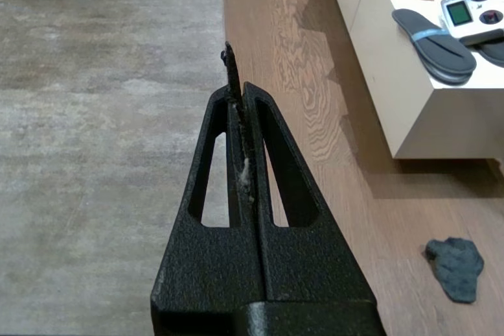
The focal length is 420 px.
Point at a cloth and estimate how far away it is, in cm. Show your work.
Location: (455, 266)
Opposite edges: (436, 279), (481, 256)
Size in pixels = √((481 − 436)² + (279 − 256)²) = 51 px
Actual size ≈ 13.5 cm
Distance from the camera = focal length × actual size ÷ size in pixels = 420 × 13.5 ÷ 51 = 111.2 cm
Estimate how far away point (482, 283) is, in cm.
108.2
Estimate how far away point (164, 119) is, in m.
1.440
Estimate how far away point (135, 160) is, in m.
1.330
